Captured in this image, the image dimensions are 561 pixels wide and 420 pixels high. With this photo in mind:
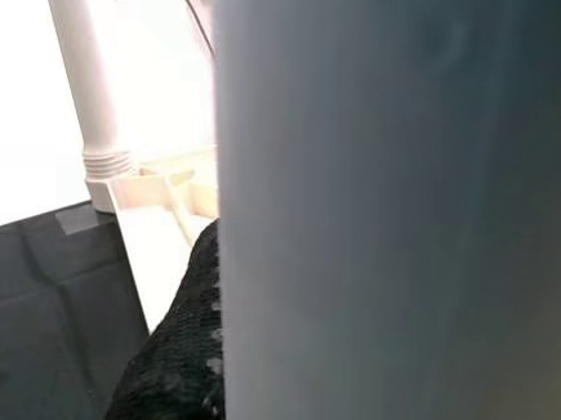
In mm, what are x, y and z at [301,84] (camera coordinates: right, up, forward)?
(2, 11, 46)

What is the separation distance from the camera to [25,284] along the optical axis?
425 mm

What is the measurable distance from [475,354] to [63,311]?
38.3cm

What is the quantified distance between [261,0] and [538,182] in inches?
1.15

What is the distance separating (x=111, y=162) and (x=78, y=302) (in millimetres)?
177

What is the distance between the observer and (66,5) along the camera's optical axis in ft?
1.562

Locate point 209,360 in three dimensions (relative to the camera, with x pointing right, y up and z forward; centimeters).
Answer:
(-0.9, -2.0, 6.9)

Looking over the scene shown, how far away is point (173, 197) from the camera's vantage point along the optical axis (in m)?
0.482

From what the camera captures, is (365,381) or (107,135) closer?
(365,381)

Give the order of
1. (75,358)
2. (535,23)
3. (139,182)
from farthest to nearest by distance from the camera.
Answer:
(139,182) → (75,358) → (535,23)

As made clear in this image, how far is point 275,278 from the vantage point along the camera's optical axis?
0.183 ft

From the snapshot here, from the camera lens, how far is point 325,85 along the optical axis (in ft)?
0.149

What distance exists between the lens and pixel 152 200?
1.608ft

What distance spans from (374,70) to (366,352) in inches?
1.14

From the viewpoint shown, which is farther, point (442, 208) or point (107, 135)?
point (107, 135)

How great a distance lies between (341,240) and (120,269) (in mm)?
401

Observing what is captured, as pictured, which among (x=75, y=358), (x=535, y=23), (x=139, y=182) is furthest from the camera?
(x=139, y=182)

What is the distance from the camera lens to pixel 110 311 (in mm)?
380

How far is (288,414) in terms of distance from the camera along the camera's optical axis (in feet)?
0.202

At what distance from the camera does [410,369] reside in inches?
2.13

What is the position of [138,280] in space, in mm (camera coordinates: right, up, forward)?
(-100, -50, 374)

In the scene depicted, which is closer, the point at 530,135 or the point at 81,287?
the point at 530,135
